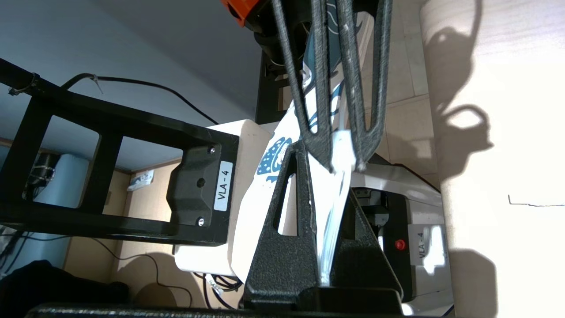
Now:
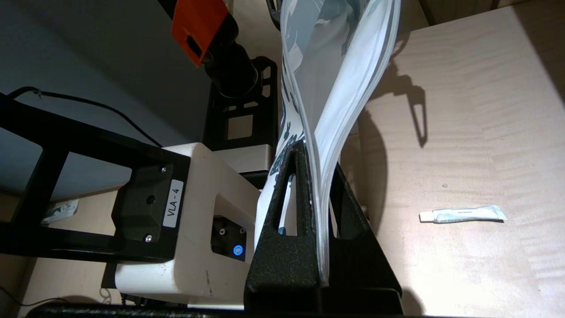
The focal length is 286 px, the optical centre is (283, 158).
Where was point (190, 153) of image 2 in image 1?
[238, 131]
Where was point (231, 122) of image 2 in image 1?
[284, 91]
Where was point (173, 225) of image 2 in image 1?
[224, 208]
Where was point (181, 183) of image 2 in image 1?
[230, 164]
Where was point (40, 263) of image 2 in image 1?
hidden
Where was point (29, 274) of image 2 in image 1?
hidden
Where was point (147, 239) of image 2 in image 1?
[200, 223]
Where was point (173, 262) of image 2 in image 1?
[226, 246]
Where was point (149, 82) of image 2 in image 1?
[203, 55]
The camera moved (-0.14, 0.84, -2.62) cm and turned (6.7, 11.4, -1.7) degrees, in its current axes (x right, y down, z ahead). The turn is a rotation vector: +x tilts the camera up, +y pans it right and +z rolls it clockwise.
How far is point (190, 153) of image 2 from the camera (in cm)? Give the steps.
In image 1: (238, 131)
Lens distortion: small
Corrected for the turn = (238, 131) rotated by (-6.7, -11.4, 1.7) degrees = (178, 162)
Shift in x = 178 - 190 = -12 px
Pixels from centre = 178 - 283 = -105 px
Depth = (focal length * move right - pixels from centre * move ahead) / shift = (286 * (-0.14) - (-105) * (-2.62)) / (-12) = (-40.04 - 275.1) / (-12) = -315.14 / (-12) = 26.3 cm
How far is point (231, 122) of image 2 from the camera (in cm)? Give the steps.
In image 1: (284, 91)
Lens distortion: small
Corrected for the turn = (284, 91) rotated by (-6.7, -11.4, 1.7) degrees = (228, 124)
Shift in x = 228 - 231 = -3 px, too small to triangulate
Estimated depth ≈ 57.7 cm
